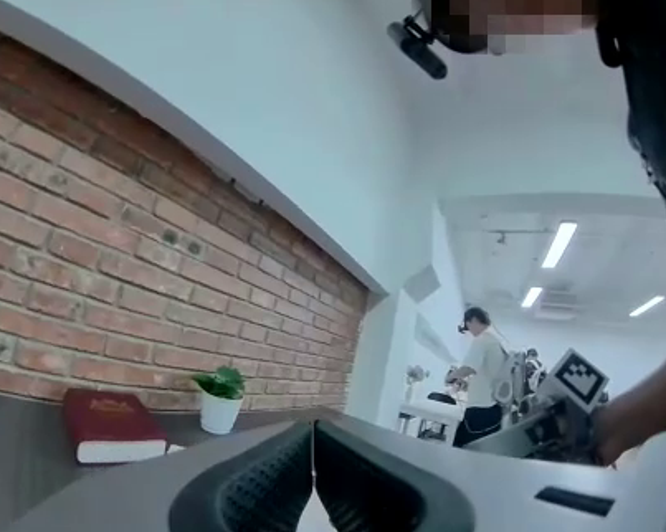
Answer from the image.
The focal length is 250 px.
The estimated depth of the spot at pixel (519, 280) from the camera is 4.3 m.
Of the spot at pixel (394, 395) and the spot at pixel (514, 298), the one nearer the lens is the spot at pixel (394, 395).
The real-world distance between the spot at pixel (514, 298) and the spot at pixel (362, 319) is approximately 5.2 m.
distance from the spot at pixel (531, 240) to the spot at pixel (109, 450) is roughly 4.5 m
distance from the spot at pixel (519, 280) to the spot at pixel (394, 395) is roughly 4.4 m
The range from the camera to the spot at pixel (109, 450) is 0.2 m.
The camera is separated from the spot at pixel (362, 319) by 1.5 m.
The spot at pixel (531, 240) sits 3.2 m from the camera.
